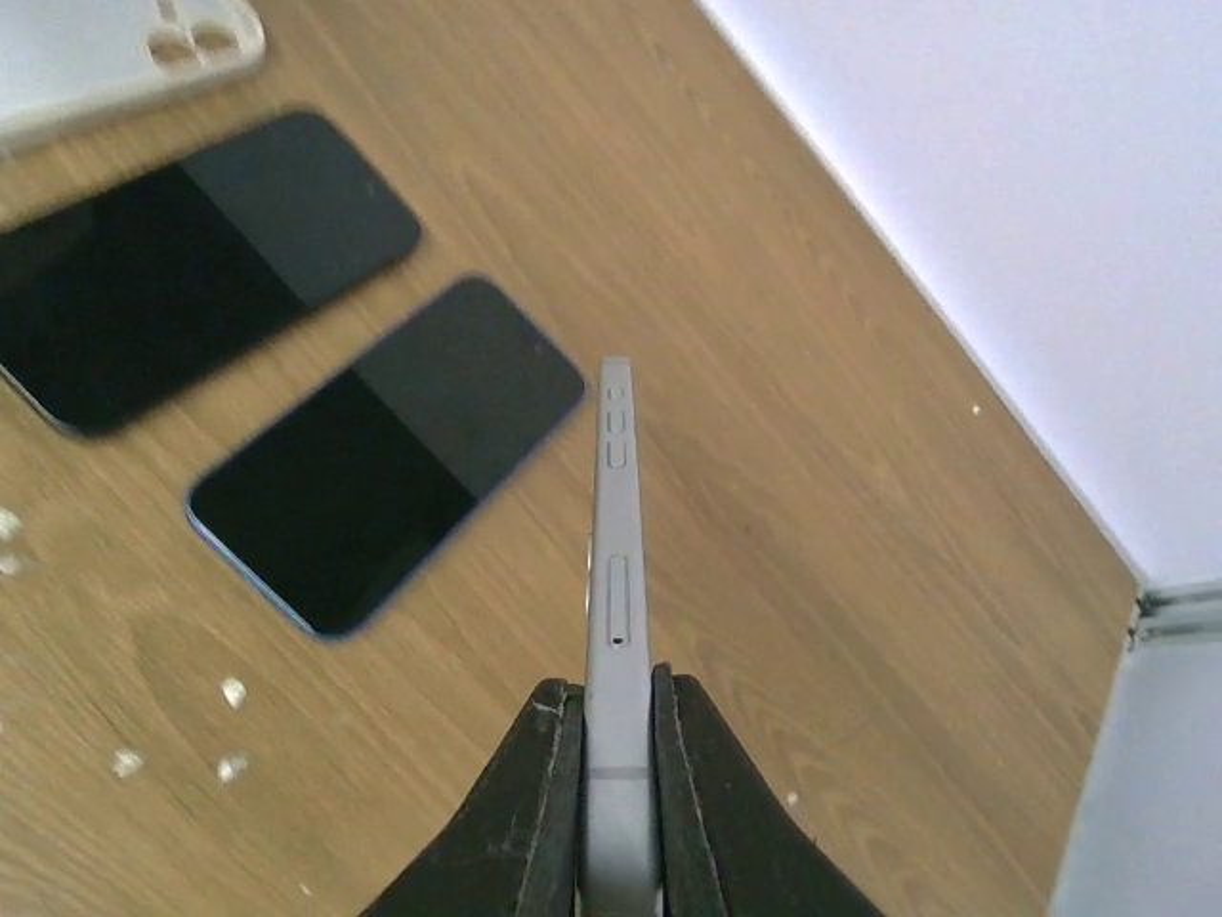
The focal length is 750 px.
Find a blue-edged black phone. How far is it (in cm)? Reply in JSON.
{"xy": [340, 497], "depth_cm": 25.3}
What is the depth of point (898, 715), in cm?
35.9
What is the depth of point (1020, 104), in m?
0.408
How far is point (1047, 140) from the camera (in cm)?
41.1
